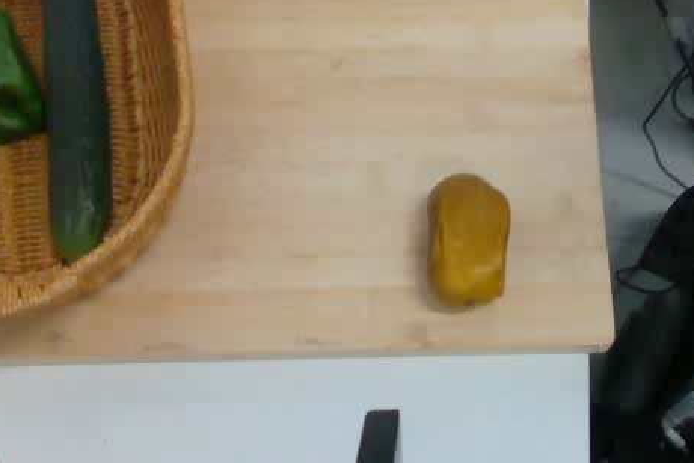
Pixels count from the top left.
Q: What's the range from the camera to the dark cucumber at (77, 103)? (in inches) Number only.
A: 23.9
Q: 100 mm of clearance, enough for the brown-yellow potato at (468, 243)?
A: Yep
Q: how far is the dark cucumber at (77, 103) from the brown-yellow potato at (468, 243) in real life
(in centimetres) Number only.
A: 27.4
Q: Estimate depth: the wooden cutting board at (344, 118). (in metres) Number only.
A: 0.669
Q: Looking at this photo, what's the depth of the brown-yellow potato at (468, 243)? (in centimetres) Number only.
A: 59.2
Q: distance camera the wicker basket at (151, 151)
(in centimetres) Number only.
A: 64.6
